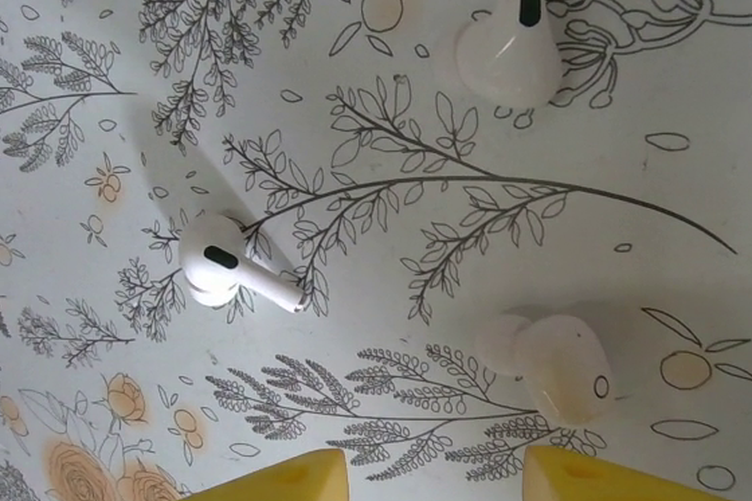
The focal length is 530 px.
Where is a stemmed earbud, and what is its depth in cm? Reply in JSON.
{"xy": [238, 271], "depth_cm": 11.7}
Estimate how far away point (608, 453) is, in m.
0.107
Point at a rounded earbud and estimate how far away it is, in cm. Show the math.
Location: (560, 368)
Opposite edges: (502, 315), (608, 409)
Apparent size = √((608 − 502)² + (409 − 315)²) = 142 px
Real size ≈ 2.7 cm
Depth = focal length × real size ÷ apparent size = 530 × 2.7 ÷ 142 = 10.1 cm
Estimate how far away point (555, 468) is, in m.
0.080
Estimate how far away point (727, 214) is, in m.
0.087
